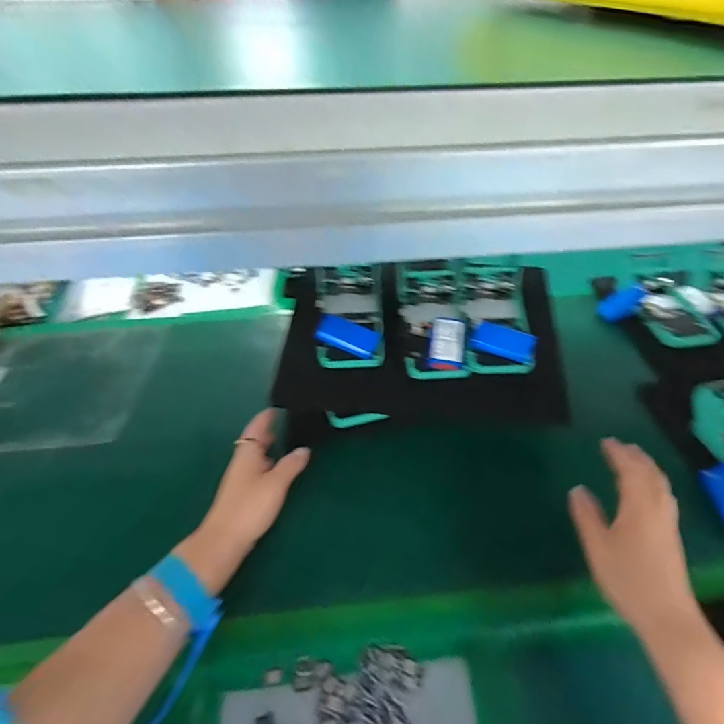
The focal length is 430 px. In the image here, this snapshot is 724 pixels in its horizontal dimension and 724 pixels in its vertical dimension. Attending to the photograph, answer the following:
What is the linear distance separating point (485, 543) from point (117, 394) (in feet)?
1.68

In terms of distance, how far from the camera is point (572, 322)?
637 mm

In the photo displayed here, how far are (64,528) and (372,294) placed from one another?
480 mm

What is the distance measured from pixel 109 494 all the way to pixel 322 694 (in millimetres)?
392

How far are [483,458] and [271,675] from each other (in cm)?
28.9

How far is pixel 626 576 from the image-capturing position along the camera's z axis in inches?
12.21

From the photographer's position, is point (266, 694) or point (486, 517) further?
point (486, 517)

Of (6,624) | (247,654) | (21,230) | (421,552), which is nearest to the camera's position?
(21,230)

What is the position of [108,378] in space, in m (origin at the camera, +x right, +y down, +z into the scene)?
(-0.349, 0.022, 0.629)

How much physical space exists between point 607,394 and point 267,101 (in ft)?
1.90

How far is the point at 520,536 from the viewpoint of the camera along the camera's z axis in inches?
17.72

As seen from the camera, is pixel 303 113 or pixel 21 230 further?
pixel 21 230

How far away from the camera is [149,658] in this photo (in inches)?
12.65

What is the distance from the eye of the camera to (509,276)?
547mm

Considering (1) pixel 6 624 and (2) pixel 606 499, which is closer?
(2) pixel 606 499

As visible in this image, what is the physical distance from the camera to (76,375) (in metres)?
0.62

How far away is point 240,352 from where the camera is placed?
0.69m

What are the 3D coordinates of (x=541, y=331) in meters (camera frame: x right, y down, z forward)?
(0.223, -0.038, 0.516)

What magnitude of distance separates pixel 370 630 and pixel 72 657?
21.8cm

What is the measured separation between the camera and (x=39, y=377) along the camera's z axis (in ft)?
2.03

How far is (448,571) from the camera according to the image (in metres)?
0.45

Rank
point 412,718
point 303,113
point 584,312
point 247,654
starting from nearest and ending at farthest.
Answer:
point 303,113 → point 412,718 → point 247,654 → point 584,312

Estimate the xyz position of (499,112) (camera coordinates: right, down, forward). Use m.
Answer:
(0.046, -0.082, 0.138)
